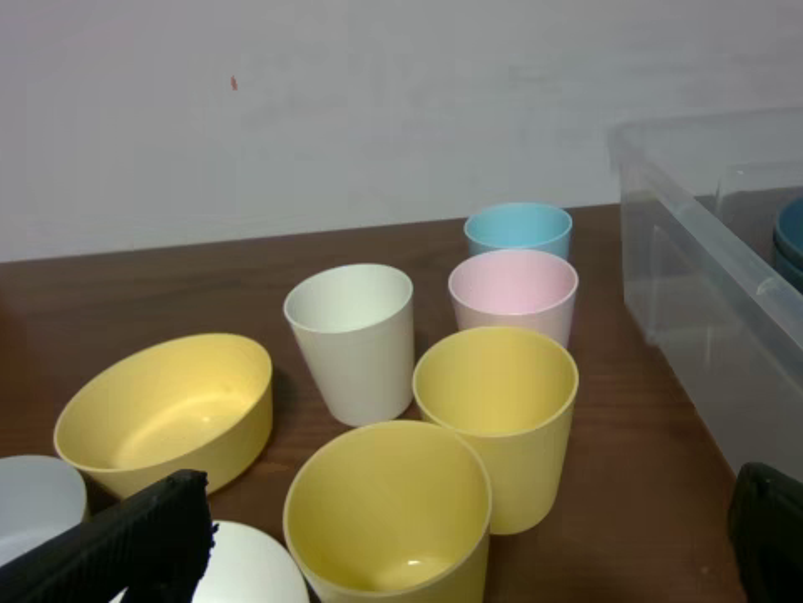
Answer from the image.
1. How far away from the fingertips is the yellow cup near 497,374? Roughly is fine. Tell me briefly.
The gap from the gripper tips to the yellow cup near 497,374 is around 20 cm.
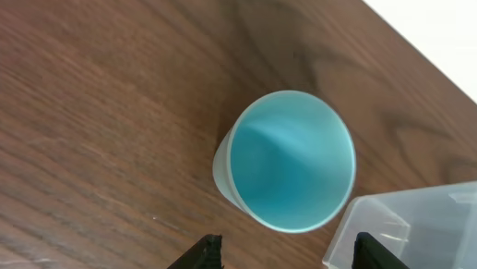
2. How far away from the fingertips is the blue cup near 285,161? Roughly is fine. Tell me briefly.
The gap from the gripper tips to the blue cup near 285,161 is around 15 cm.
